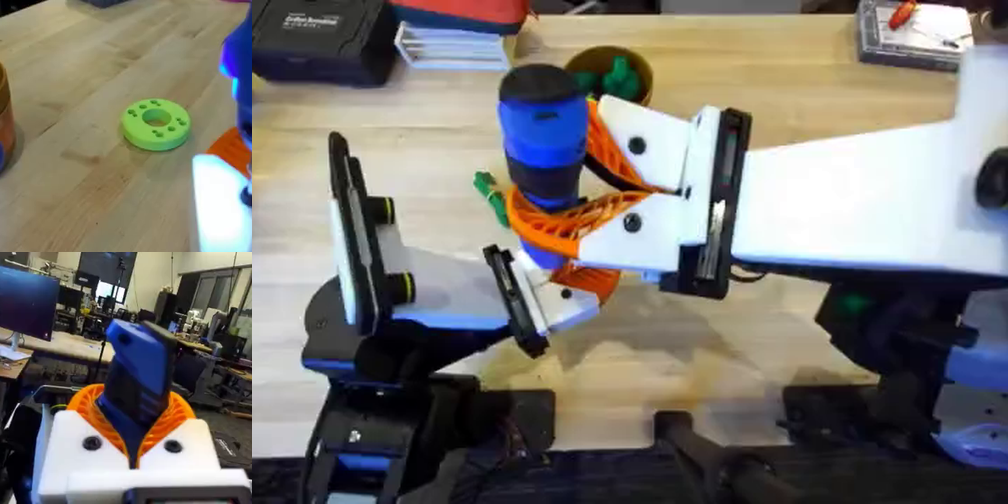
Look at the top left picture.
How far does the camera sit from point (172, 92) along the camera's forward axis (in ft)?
1.65

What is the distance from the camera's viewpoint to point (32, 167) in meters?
0.39

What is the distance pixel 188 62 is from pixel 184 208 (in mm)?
317

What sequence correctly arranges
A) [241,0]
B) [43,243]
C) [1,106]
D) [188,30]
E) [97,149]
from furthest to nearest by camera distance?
1. [241,0]
2. [188,30]
3. [97,149]
4. [1,106]
5. [43,243]

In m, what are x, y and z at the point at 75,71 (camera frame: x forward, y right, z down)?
(0.548, -0.079, -0.088)

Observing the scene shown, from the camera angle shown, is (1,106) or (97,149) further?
(97,149)

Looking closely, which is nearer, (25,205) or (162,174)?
(25,205)

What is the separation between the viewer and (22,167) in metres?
0.39

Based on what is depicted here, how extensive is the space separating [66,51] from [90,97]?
0.15 metres

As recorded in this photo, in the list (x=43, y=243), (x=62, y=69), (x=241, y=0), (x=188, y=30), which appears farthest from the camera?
(x=241, y=0)

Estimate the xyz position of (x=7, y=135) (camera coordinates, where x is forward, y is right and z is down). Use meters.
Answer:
(0.365, -0.120, 0.010)

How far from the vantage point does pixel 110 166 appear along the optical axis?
1.266 ft

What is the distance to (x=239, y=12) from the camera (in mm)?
774

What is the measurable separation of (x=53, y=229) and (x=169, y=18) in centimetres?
55.2

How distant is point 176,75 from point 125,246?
315 millimetres

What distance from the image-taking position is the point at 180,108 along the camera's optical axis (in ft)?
1.43

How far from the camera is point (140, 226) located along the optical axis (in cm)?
32.3

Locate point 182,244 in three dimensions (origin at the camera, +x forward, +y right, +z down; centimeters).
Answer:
(30.7, 5.3, 11.1)

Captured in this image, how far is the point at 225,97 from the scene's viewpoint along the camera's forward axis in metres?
0.49

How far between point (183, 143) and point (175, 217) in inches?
4.39

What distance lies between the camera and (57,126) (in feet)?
1.45

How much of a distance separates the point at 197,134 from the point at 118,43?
0.29m

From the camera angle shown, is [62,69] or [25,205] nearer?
[25,205]
